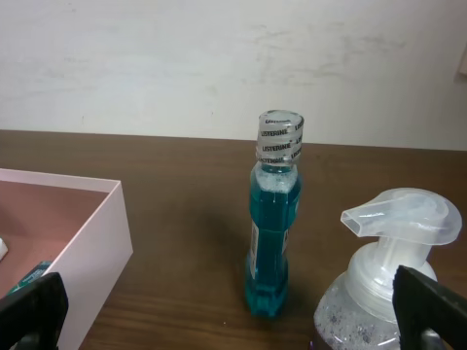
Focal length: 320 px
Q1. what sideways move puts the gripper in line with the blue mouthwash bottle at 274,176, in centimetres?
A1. Right: 3.9 cm

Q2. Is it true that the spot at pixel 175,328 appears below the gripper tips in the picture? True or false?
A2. True

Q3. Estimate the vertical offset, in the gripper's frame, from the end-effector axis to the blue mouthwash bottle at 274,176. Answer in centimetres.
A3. Down: 2.0 cm

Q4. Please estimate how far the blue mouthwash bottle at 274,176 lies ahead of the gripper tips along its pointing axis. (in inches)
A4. Approx. 4.9 in

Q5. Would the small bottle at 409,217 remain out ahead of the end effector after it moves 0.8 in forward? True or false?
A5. True

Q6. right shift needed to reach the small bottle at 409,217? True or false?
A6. True

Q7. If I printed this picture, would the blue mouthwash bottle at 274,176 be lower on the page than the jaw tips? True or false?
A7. False

